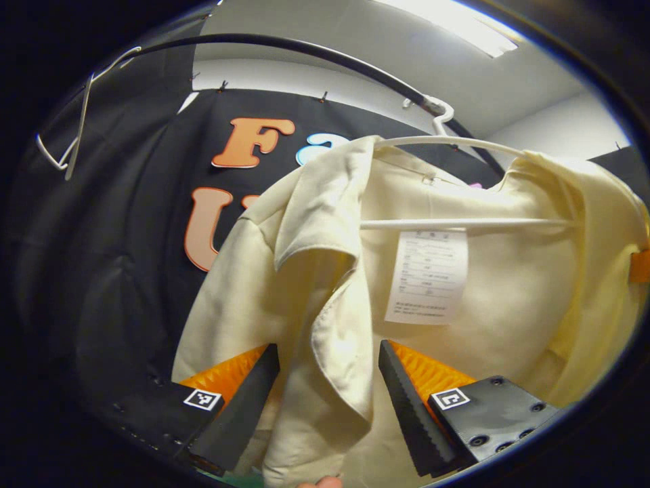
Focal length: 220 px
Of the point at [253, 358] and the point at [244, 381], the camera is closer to the point at [244, 381].
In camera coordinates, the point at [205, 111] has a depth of seventy-one centimetres.
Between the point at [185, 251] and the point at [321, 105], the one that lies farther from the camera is the point at [321, 105].
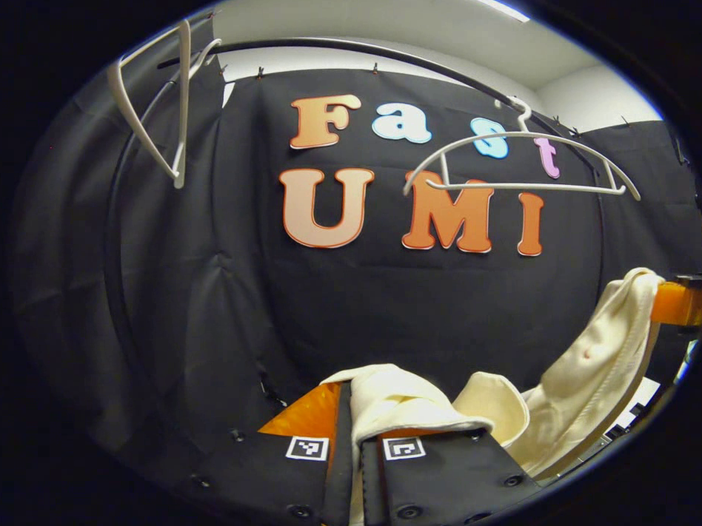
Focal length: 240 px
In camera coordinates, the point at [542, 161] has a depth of sixty-seven centimetres.
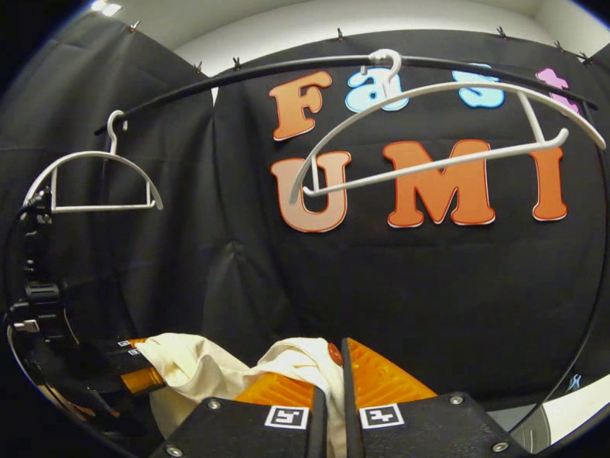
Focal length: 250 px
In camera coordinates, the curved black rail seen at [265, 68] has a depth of twenty-eight centimetres.
